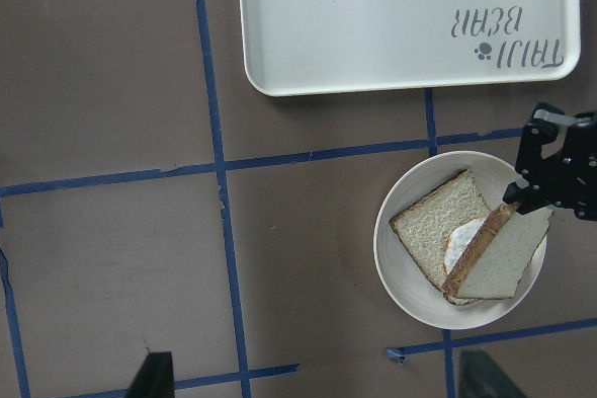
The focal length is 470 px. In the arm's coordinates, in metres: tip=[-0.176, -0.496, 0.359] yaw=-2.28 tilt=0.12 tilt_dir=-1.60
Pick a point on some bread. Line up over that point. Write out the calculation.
Bread: at (502, 259)
Spot straight below the gripper: (259, 235)
Gap right in the picture ≈ 0.245 m
Gap up in the picture ≈ -0.026 m
Picture right, in the arm's axes = (cos(yaw), sin(yaw)) = (cos(-2.28), sin(-2.28)) = (-0.651, -0.759)
Picture up, in the arm's axes = (-sin(yaw), cos(yaw)) = (0.759, -0.651)
Move = gap right × picture right + gap up × picture up = 0.245 × (-0.651, -0.759) + (-0.026) × (0.759, -0.651) = (-0.179, -0.169) m
New position = tip + move = (-0.176, -0.496) + (-0.179, -0.169) = (-0.355, -0.665) m
Distance to move = √((-0.179)² + (-0.169)²) = 0.246 m
Lined up already (within 0.02 m)? 0.246 ≥ 0.02, so no
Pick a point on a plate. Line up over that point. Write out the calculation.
Plate: at (396, 264)
Spot straight below the gripper: (259, 235)
Gap right in the picture ≈ 0.152 m
Gap up in the picture ≈ -0.038 m
Picture right, in the arm's axes = (cos(yaw), sin(yaw)) = (cos(-2.28), sin(-2.28)) = (-0.651, -0.759)
Picture up, in the arm's axes = (-sin(yaw), cos(yaw)) = (0.759, -0.651)
Move = gap right × picture right + gap up × picture up = 0.152 × (-0.651, -0.759) + (-0.038) × (0.759, -0.651) = (-0.128, -0.091) m
New position = tip + move = (-0.176, -0.496) + (-0.128, -0.091) = (-0.304, -0.587) m
Distance to move = √((-0.128)² + (-0.091)²) = 0.157 m
Lined up already (within 0.02 m)? 0.157 ≥ 0.02, so no
